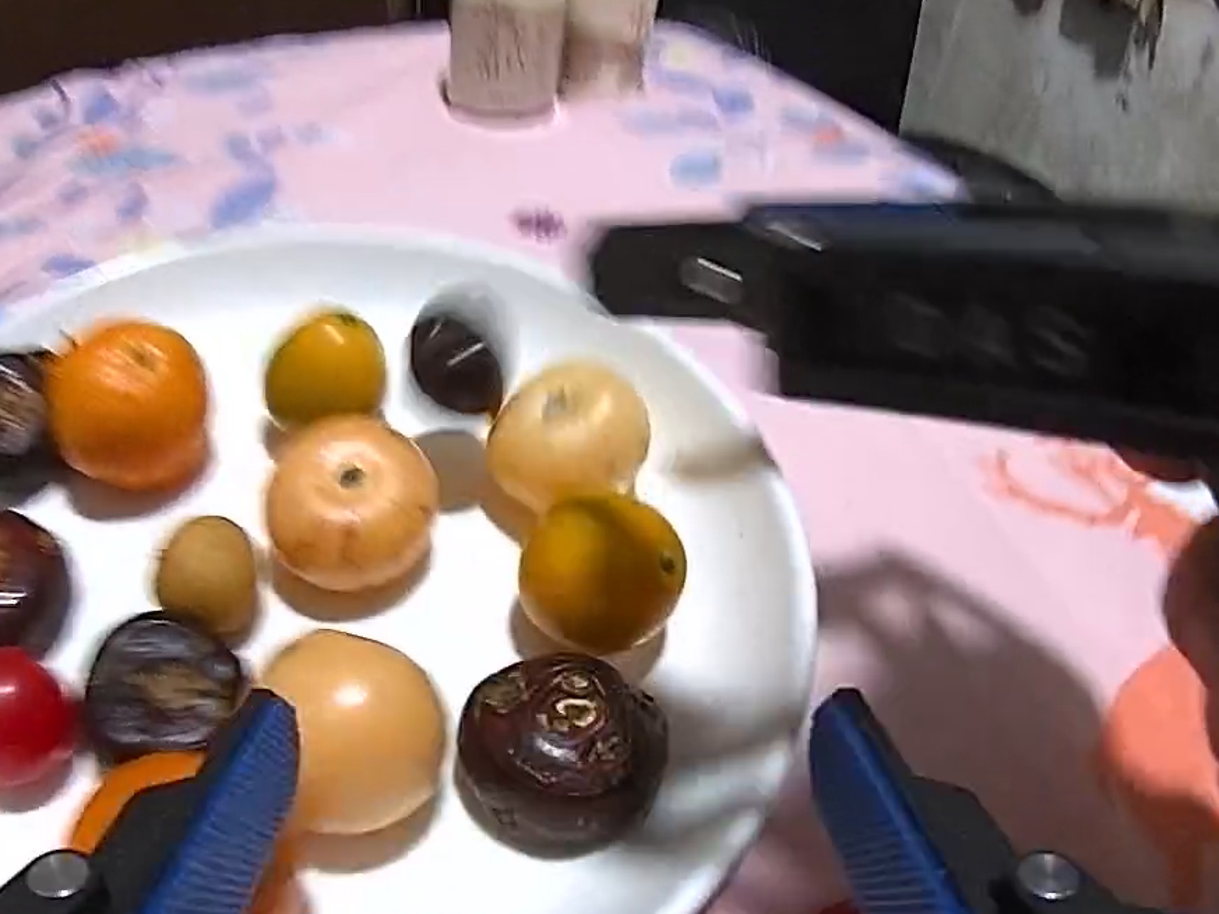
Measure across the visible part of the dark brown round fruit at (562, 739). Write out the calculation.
Real span ≈ 4.2 cm
Edges: (562, 654), (562, 854)
Span in pixels = 854 − 654 = 200 px
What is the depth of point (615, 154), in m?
0.44
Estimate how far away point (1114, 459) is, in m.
0.29
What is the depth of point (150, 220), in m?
0.35
